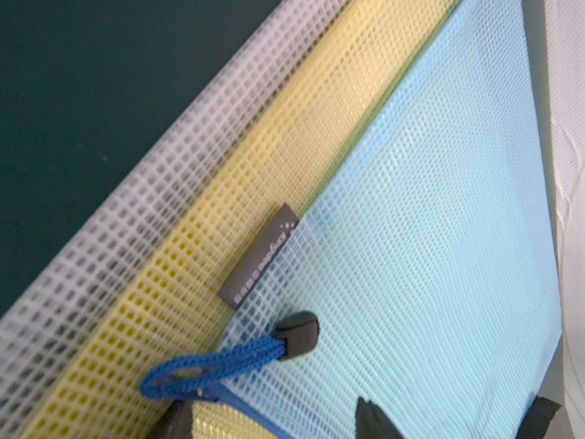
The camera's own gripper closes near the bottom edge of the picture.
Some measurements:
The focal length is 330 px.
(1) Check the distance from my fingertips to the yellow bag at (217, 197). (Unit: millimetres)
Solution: 64
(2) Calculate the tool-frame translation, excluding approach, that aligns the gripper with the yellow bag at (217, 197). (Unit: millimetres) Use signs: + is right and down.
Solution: -16, -58
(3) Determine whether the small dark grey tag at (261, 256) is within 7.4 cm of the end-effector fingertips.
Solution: yep
